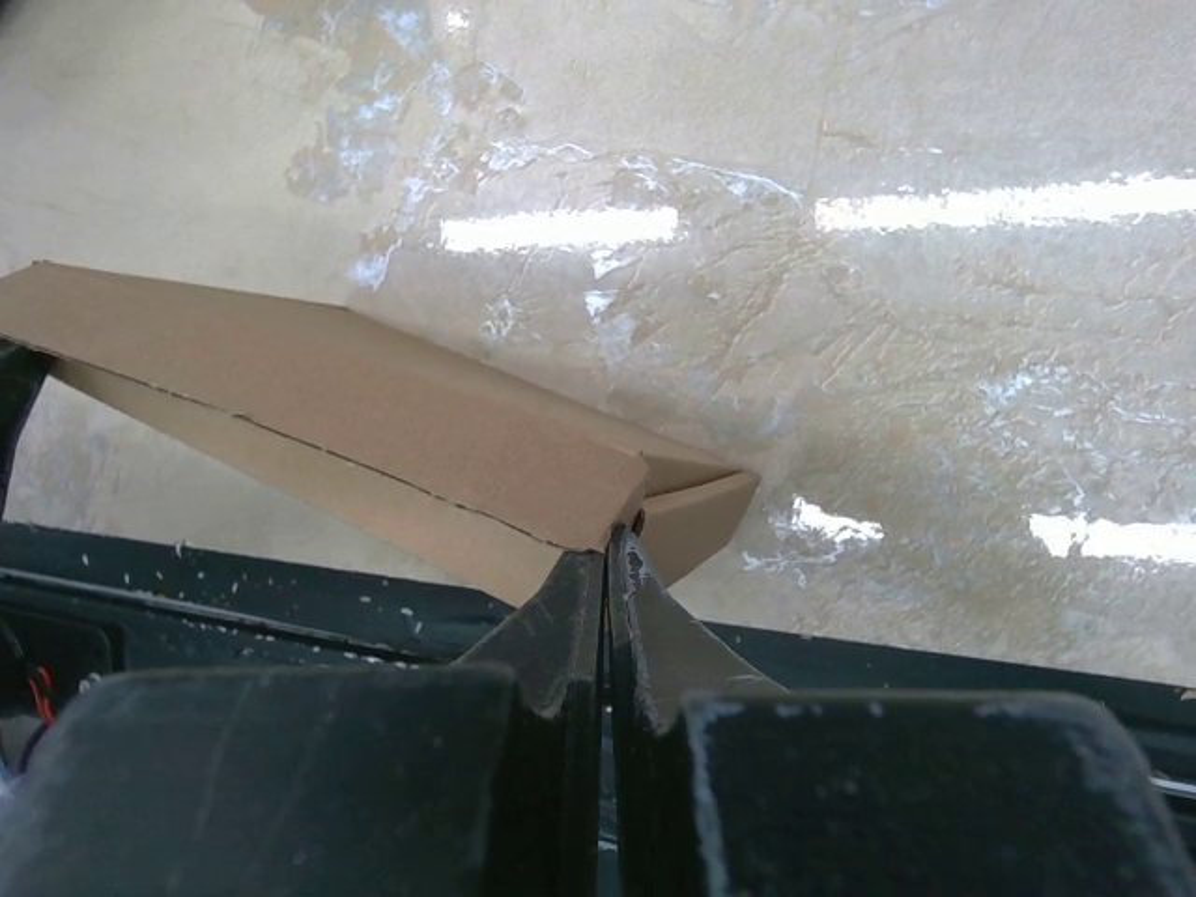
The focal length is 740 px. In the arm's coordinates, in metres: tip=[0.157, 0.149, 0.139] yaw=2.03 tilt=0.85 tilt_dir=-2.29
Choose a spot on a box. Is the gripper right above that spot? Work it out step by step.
Box: pixel (488, 475)
Spot straight below the gripper: (671, 514)
Error right in the image ≈ -0.024 m
Error up in the image ≈ 0.014 m
Image right, in the arm's axes = (cos(yaw), sin(yaw)) = (cos(2.03), sin(2.03)) = (-0.443, 0.896)
Image up, in the arm's axes = (-sin(yaw), cos(yaw)) = (-0.896, -0.443)
Move = error right × image right + error up × image up = -0.024 × (-0.443, 0.896) + 0.014 × (-0.896, -0.443) = (-0.002, -0.028) m
New position = tip + move = (0.157, 0.149) + (-0.002, -0.028) = (0.155, 0.121) m
Length of the move = √((-0.002)² + (-0.028)²) = 0.028 m
Lined up (within 0.02 m)? 0.028 ≥ 0.02, so no
